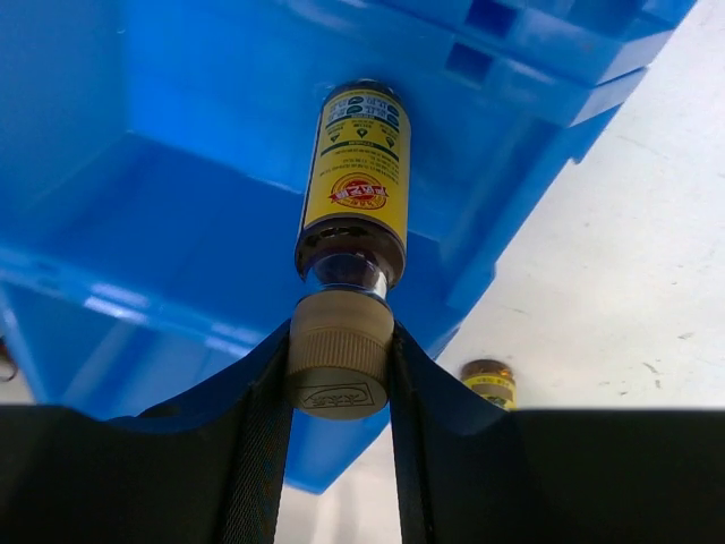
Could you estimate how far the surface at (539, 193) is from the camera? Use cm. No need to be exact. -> 20 centimetres
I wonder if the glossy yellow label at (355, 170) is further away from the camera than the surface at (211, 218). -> No
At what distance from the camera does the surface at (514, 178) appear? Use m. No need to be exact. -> 0.21 metres
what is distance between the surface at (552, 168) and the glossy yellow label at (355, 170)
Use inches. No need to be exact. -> 3 inches
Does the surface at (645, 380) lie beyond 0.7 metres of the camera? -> No
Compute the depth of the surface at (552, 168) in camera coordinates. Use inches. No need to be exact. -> 7 inches
